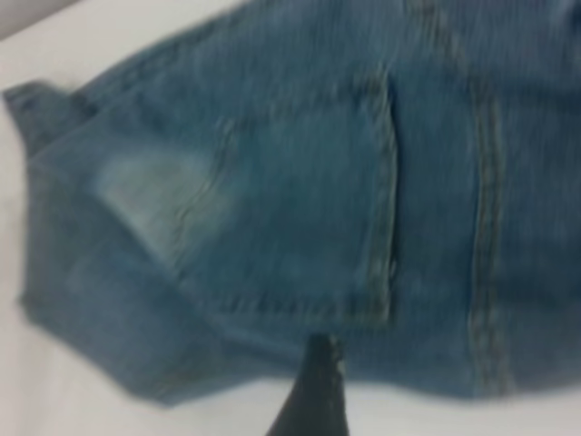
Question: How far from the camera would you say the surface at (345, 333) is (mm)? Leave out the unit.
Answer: 282

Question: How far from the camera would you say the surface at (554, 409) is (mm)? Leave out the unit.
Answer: 223

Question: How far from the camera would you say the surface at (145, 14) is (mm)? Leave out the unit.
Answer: 425

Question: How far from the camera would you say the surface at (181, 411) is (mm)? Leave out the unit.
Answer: 362

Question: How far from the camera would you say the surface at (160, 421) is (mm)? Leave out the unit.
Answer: 374

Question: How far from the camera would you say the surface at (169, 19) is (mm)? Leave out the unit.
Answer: 406

